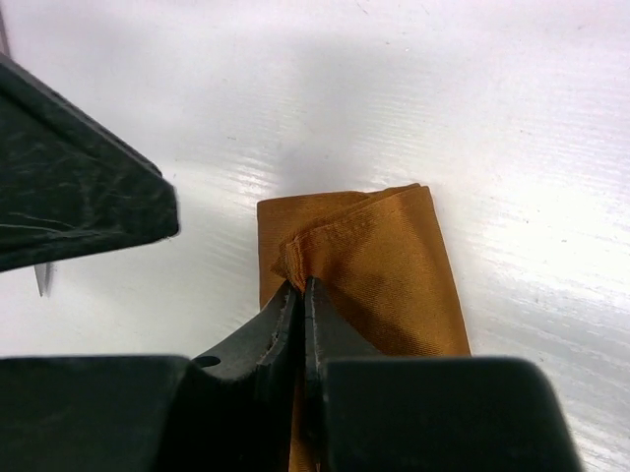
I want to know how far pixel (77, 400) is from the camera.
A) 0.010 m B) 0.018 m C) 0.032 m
C

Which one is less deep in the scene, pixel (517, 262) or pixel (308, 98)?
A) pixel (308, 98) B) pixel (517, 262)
B

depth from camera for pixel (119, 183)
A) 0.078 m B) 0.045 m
A

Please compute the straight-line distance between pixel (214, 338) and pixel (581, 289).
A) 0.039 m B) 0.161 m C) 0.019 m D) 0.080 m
B

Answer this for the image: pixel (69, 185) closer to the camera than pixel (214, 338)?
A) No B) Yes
B

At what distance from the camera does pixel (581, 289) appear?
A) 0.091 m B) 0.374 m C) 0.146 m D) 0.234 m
C

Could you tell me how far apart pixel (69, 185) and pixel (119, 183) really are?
0.009 m

